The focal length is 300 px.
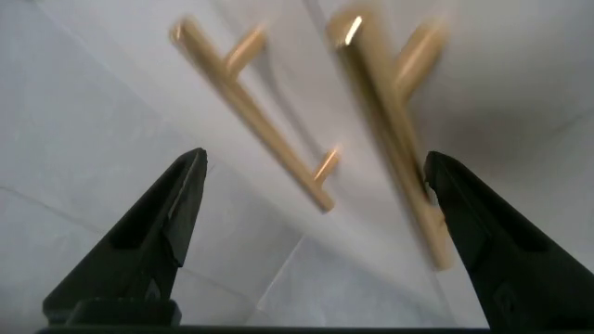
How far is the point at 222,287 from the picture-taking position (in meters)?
0.714

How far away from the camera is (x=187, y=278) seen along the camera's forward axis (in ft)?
2.108

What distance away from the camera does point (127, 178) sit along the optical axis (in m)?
0.495

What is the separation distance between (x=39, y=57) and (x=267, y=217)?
50.6 centimetres

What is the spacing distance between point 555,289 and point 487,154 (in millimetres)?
68

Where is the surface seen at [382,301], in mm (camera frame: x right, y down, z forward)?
(194, 304, 678)

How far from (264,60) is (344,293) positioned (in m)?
0.687

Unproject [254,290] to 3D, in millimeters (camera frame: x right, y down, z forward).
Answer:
(-107, 324, 788)

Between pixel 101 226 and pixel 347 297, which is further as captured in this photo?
pixel 347 297

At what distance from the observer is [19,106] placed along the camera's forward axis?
1.248 ft

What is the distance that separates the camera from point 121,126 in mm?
464

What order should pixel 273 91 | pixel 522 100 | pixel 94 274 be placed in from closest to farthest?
pixel 94 274 < pixel 522 100 < pixel 273 91

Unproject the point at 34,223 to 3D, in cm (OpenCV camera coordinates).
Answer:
(-37.5, 8.2, 43.4)

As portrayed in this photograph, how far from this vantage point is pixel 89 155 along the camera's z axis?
44.9 cm

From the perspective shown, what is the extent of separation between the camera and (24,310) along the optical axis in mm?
463

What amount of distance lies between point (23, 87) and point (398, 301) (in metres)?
0.746

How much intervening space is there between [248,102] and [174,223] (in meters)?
0.070

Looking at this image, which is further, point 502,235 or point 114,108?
point 114,108

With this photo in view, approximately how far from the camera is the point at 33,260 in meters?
0.449

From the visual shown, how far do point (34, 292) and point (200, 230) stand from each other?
0.268 metres

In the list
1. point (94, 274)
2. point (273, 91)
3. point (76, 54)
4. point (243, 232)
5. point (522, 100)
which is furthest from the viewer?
point (243, 232)

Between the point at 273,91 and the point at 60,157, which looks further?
the point at 60,157

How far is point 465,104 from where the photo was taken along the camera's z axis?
110 mm
